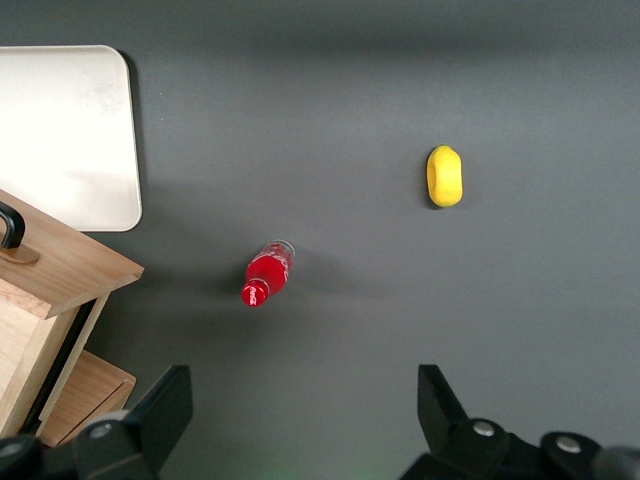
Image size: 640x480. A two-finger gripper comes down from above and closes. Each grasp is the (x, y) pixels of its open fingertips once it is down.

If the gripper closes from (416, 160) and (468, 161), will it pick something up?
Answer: Yes

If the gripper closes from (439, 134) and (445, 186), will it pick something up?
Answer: No

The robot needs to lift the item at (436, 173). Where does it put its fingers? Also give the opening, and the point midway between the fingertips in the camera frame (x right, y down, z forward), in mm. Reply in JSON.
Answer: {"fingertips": [[420, 178], [463, 173]], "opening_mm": 61, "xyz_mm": [170, -93, 557]}

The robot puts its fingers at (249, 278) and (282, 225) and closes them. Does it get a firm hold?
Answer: No

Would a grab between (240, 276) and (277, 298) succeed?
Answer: Yes

